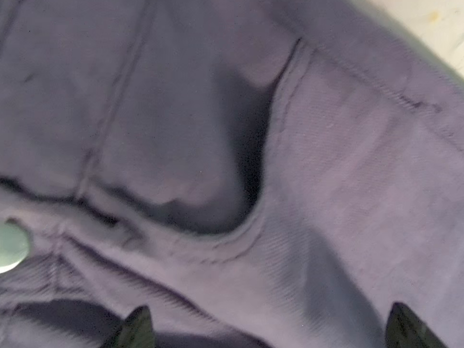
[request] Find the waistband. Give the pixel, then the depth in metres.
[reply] x=44, y=17, 0.109 m
